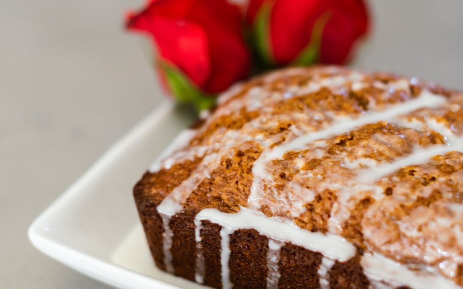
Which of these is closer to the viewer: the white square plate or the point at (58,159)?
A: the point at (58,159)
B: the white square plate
B
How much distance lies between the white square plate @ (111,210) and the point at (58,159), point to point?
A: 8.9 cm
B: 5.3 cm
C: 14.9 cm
A
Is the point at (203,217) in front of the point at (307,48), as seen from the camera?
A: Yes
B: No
A
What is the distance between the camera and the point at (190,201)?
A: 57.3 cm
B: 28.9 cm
B
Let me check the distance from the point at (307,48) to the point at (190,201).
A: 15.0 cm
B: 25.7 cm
A
